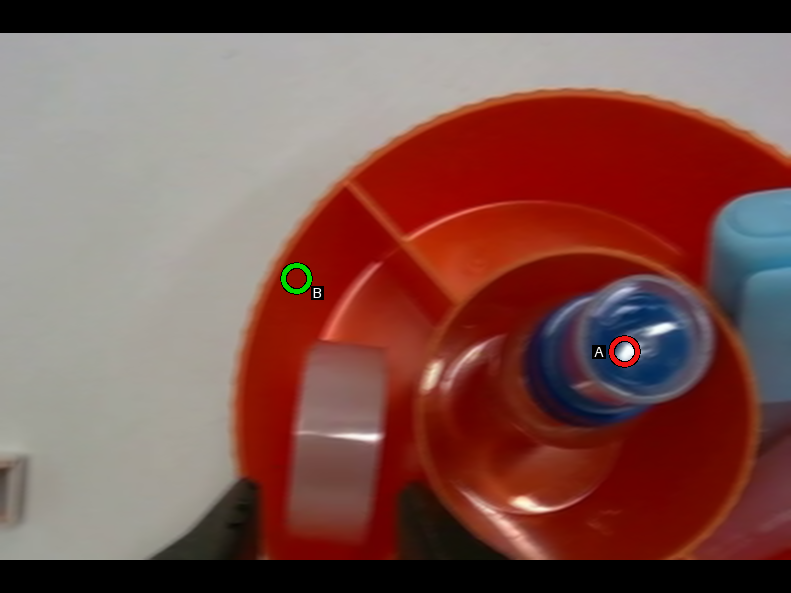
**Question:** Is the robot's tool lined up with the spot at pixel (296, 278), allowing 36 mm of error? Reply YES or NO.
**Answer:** YES

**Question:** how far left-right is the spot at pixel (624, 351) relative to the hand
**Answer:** 40 mm right

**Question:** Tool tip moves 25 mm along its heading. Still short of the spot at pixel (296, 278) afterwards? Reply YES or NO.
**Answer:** YES

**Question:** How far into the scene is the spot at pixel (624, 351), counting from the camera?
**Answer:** ~91 mm

